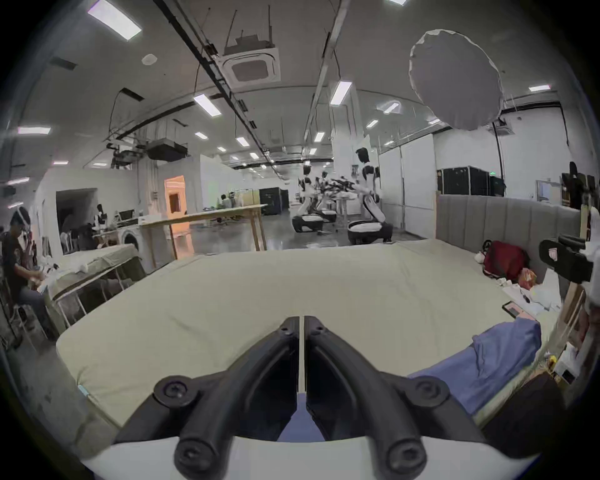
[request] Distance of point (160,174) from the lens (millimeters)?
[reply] 5848 mm
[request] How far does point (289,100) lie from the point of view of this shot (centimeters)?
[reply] 584.7 cm
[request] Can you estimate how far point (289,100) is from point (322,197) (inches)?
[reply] 184.8 in
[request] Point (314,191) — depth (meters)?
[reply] 3.869 m
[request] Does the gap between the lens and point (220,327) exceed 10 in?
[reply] Yes
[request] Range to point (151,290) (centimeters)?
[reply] 64.0 cm
